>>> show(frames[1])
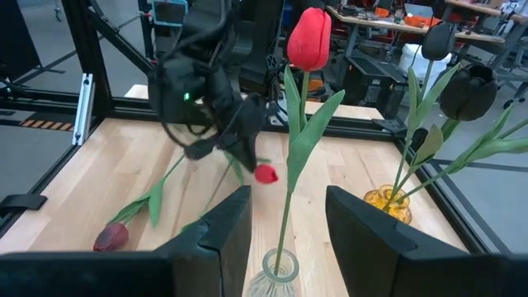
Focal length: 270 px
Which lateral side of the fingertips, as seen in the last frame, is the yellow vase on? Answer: Right.
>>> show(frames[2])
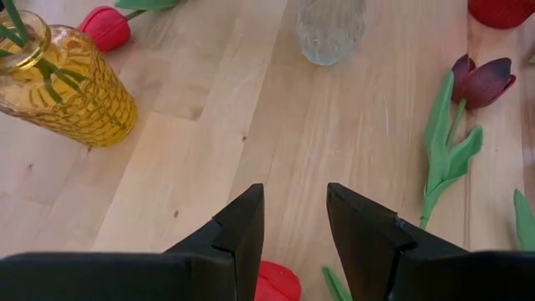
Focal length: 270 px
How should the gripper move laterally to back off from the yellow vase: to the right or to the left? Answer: Right.
